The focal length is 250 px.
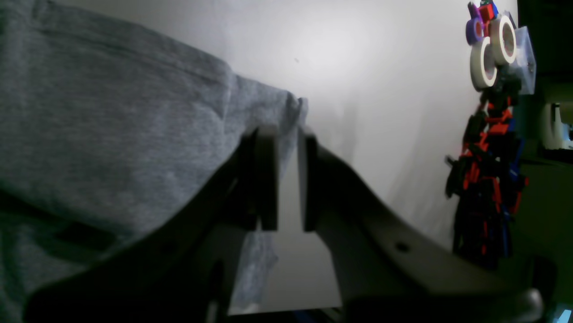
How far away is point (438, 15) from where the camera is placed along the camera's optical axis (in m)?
0.48

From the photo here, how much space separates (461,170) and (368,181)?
0.955 ft

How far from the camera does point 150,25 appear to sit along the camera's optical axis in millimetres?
187

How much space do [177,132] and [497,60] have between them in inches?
30.98

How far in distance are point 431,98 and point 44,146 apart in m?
0.55

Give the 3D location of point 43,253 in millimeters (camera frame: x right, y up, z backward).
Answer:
(-162, -60, -160)

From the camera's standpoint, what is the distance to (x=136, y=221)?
18.3cm

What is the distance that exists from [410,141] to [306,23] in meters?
0.28

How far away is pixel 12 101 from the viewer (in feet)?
0.48

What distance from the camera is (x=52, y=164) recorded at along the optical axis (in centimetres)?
15.4

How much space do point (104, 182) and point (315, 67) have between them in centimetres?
24.0

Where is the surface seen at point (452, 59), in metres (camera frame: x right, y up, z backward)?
(0.357, 0.220, -0.527)

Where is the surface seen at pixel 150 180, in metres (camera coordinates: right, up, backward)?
(-0.105, -0.014, -0.188)

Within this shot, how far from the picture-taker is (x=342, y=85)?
1.063 ft

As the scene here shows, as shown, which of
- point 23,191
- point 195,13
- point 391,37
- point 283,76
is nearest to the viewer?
point 23,191

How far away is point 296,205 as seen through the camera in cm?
28.8

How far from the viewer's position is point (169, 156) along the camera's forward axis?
7.74 inches

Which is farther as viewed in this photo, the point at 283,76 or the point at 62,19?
the point at 283,76

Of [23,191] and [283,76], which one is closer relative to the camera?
[23,191]

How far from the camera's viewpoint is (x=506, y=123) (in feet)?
1.95

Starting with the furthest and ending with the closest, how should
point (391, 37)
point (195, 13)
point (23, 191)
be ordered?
point (391, 37)
point (195, 13)
point (23, 191)

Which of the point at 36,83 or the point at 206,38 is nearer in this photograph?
the point at 36,83

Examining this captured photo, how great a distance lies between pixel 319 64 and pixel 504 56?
61.5 cm
